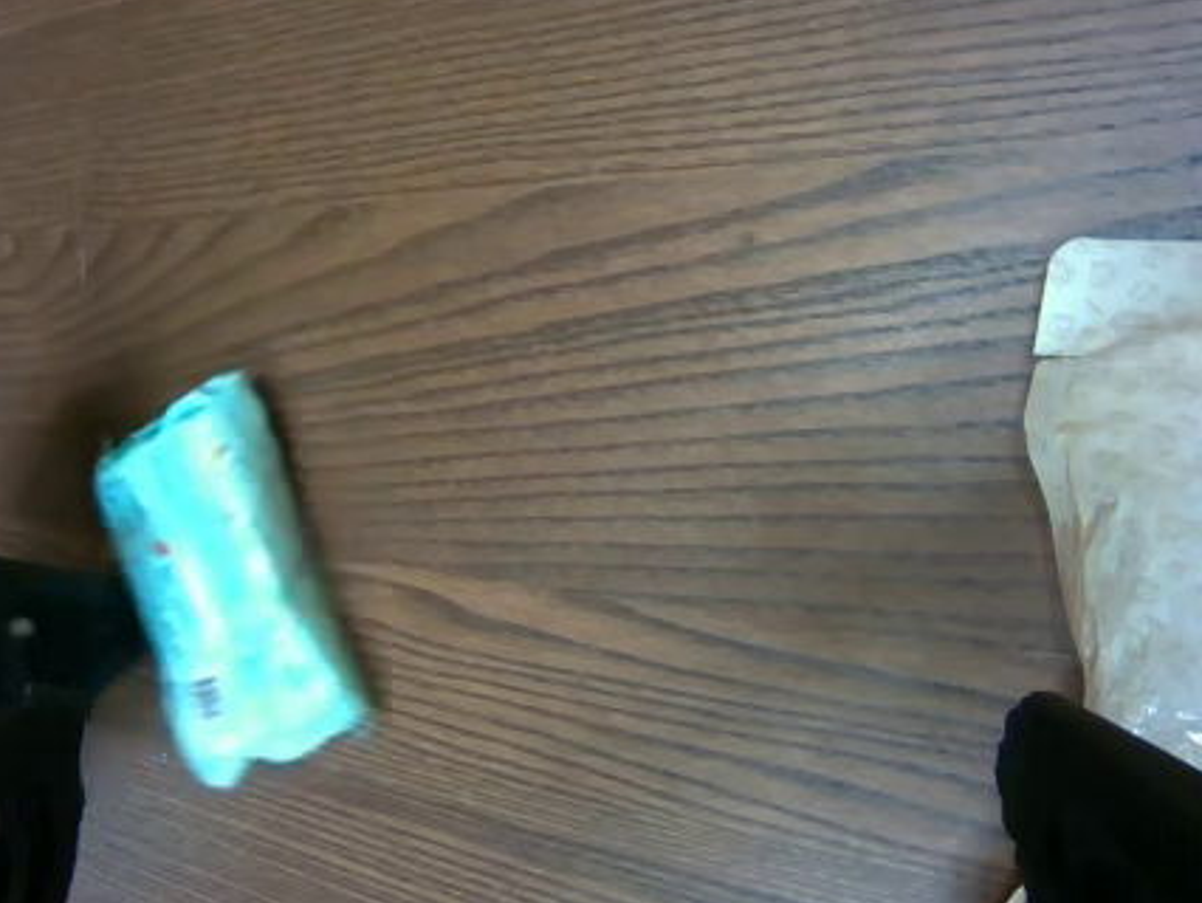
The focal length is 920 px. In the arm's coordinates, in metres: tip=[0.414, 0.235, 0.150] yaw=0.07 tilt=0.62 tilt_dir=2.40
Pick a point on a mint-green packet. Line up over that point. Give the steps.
Mint-green packet: pixel (263, 689)
Spot straight below the gripper: (833, 541)
Error right in the image ≈ -0.180 m
Error up in the image ≈ -0.061 m
Image right, in the arm's axes = (cos(yaw), sin(yaw)) = (cos(0.07), sin(0.07)) = (0.998, 0.070)
Image up, in the arm's axes = (-sin(yaw), cos(yaw)) = (-0.070, 0.998)
Move = error right * image right + error up * image up = -0.180 * (0.998, 0.070) + (-0.061) * (-0.070, 0.998) = (-0.175, -0.073) m
Target = tip + move = (0.414, 0.235) + (-0.175, -0.073) = (0.239, 0.162) m
Distance to move = sqrt((-0.175)^2 + (-0.073)^2) = 0.190 m
Lined up before the move (within 0.02 m)? 0.190 >= 0.02, so no
